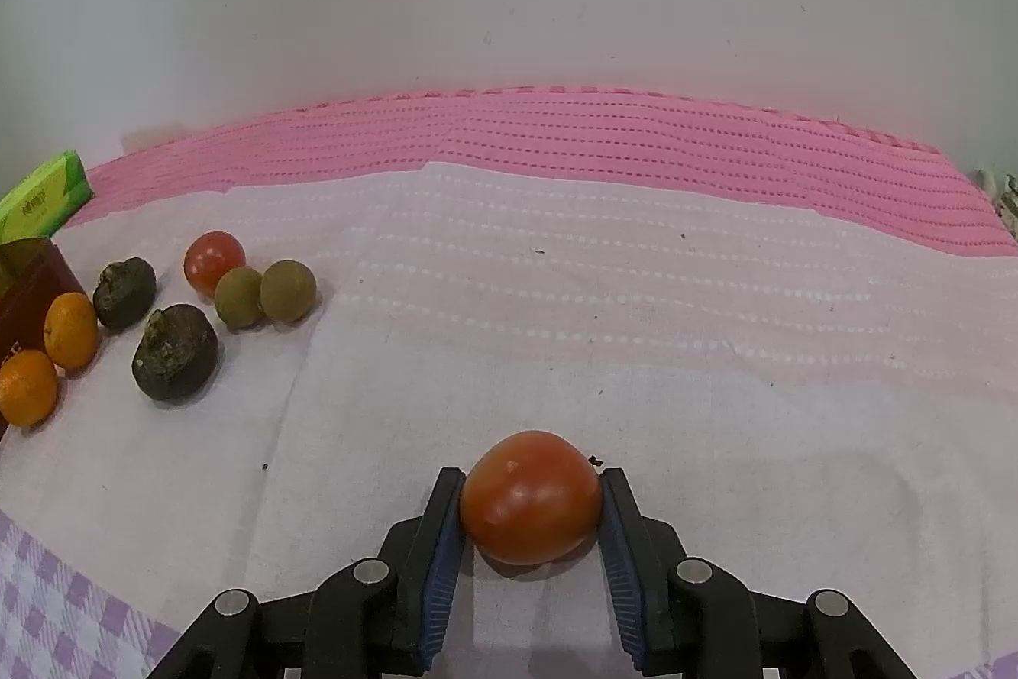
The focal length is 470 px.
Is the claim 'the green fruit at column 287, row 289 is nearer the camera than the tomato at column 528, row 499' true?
No

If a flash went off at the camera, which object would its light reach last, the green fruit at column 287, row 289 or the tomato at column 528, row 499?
The green fruit

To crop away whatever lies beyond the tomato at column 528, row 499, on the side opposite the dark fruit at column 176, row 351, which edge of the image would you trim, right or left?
Right

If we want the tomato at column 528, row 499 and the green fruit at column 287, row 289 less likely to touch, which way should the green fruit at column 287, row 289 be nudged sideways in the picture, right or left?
Left

